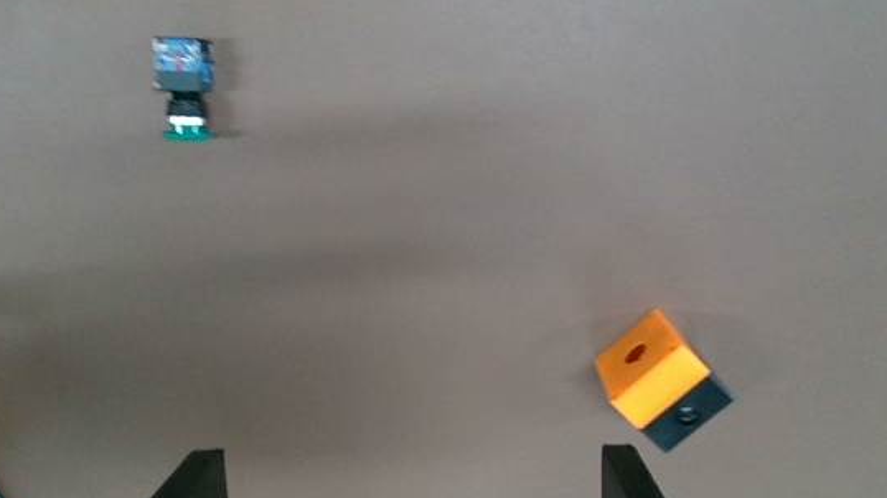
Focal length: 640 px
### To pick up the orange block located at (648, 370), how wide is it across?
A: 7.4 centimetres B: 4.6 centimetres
A

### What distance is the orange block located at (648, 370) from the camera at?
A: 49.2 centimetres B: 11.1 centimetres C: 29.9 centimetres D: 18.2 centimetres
A

